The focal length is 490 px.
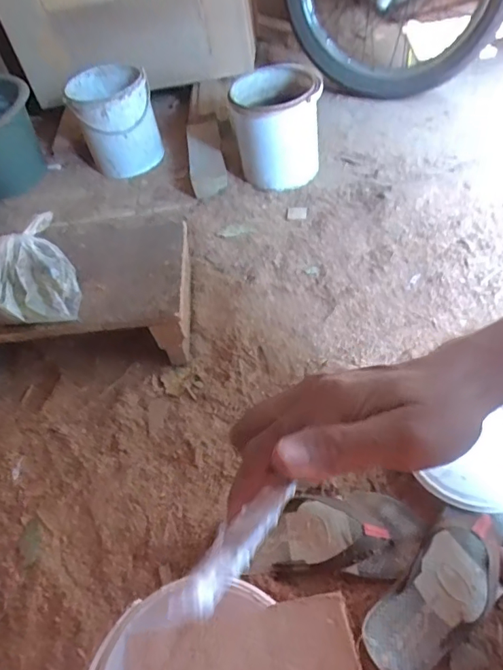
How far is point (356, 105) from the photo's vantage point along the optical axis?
120.2cm

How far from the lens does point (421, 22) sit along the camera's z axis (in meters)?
1.18

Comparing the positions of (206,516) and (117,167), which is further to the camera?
(117,167)

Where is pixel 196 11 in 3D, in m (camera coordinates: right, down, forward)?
(-0.123, -0.717, 1.095)

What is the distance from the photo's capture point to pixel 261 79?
0.99 metres

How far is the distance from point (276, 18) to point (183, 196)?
60.2cm

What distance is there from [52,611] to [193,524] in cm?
19.7

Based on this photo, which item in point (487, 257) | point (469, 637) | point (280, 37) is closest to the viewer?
point (469, 637)

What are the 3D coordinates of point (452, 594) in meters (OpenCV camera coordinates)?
(0.233, 0.302, 0.573)

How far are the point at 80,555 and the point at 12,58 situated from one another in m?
1.13

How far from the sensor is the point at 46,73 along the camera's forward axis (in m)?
1.17

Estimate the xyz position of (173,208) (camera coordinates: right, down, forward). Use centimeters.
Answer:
(-16.5, -26.7, 104.4)

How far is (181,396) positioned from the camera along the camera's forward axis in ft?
2.59

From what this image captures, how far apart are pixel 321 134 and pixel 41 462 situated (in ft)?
2.80

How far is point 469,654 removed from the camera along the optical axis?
1.804ft

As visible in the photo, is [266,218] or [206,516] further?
[266,218]

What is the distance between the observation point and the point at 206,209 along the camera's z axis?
102.9 centimetres

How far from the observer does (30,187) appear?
43.78 inches

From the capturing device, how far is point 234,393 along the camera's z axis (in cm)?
78.5

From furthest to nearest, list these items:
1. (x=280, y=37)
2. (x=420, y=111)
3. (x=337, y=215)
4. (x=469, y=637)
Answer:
(x=280, y=37) > (x=420, y=111) > (x=337, y=215) > (x=469, y=637)

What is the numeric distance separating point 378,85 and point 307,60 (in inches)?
10.01

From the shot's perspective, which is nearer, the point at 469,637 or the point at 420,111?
the point at 469,637

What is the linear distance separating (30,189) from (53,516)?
2.475 ft
